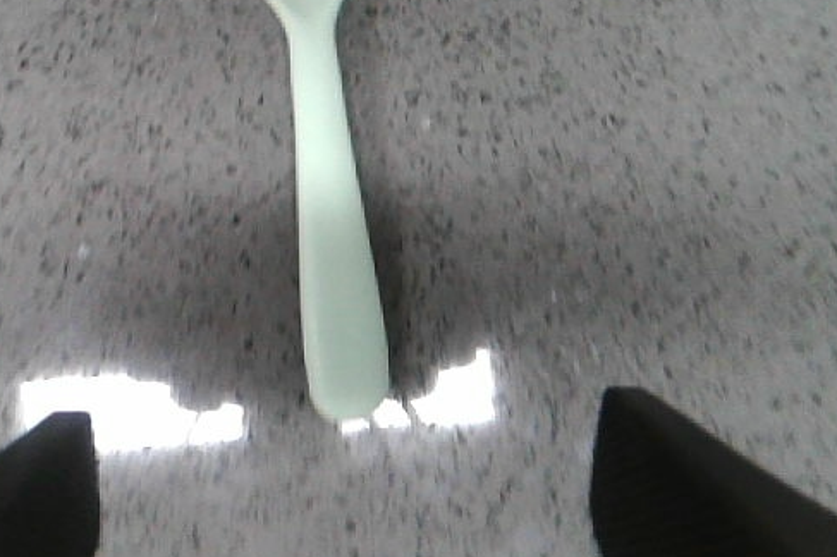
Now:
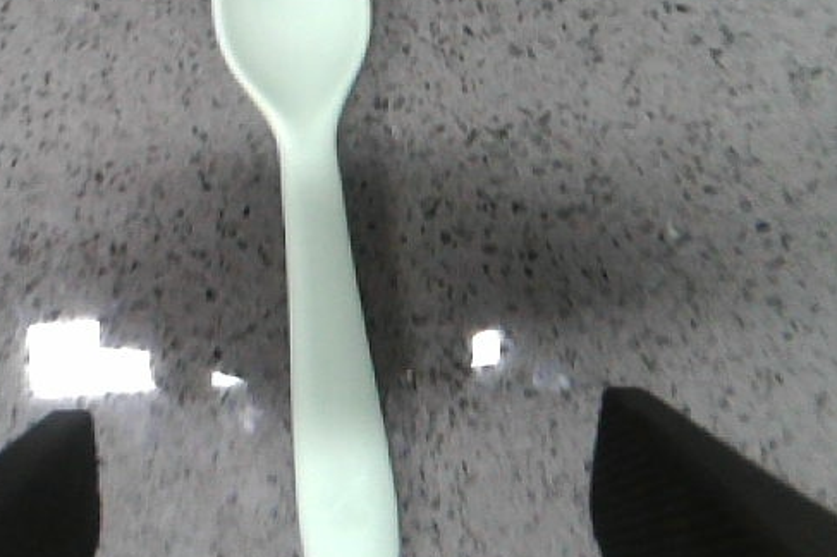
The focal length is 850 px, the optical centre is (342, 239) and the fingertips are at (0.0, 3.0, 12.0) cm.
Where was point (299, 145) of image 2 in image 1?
[305, 33]
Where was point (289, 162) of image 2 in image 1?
[296, 48]
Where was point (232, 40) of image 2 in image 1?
out of view
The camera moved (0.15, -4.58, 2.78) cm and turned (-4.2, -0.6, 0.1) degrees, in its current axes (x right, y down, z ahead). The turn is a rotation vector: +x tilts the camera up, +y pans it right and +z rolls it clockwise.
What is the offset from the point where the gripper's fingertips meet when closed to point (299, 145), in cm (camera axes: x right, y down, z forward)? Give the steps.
Same point in image 1: (305, 33)
Lens distortion: small
With the camera's turn undone = (305, 33) rotated by (4.2, 0.6, -0.1) degrees = (313, -34)
Disparity in y = -34 - 145 = -179 px
Pixels from centre = -34 - 239 = -273 px
Depth = (focal length * move down - pixels from centre * move ahead) / disparity = (850 * (-4.58) - (-273) * 2.78) / (-179) = (-3893 - (-758.94)) / (-179) = -3134.06 / (-179) = 17.5 cm
Right of the camera = (x - centre x) * depth / focal length = (299 - 342) * 17.5 / 850 = -0.9 cm
Down from the camera = (y - centre y) * depth / focal length = (145 - 239) * 17.5 / 850 = -1.9 cm
Offset = (right, down, depth) - fingertips = (-0.9, -1.9, 17.5) - (0.0, 3.0, 12.0) = (-0.9, -4.9, 5.5) cm
Would closing now pinch that exact spot? no
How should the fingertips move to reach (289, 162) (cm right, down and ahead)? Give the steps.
Same point in image 1: (296, 48)
Lens distortion: small
With the camera's turn undone = (296, 48) rotated by (4.2, 0.6, -0.1) degrees = (304, -18)
Disparity in y = -18 - 162 = -180 px
Pixels from centre = -18 - 239 = -257 px
Depth = (focal length * move down - pixels from centre * move ahead) / disparity = (850 * (-4.58) - (-257) * 2.78) / (-180) = (-3893 - (-714.46)) / (-180) = -3178.54 / (-180) = 17.7 cm
Right of the camera = (x - centre x) * depth / focal length = (289 - 342) * 17.7 / 850 = -1.1 cm
Down from the camera = (y - centre y) * depth / focal length = (162 - 239) * 17.7 / 850 = -1.6 cm
Offset = (right, down, depth) - fingertips = (-1.1, -1.6, 17.7) - (0.0, 3.0, 12.0) = (-1.1, -4.6, 5.7) cm
Would closing now pinch that exact spot? no
